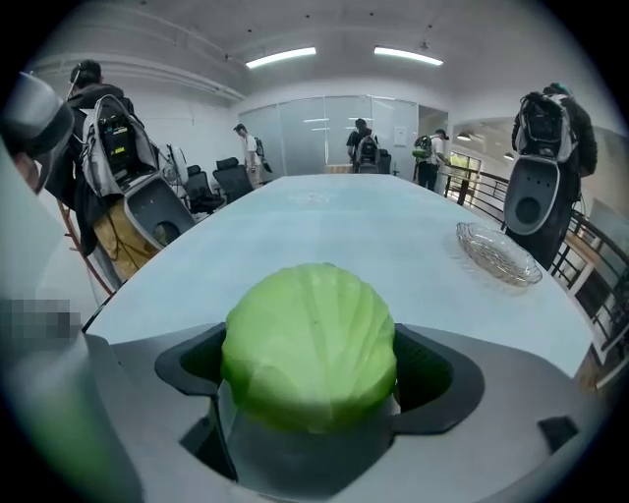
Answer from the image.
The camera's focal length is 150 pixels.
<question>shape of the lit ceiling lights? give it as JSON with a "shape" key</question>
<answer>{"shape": "long thin bar"}</answer>
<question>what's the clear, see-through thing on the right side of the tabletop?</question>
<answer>a clear dish</answer>
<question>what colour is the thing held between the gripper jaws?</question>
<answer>It's light green.</answer>
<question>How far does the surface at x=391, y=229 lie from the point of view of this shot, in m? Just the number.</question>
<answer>0.23</answer>
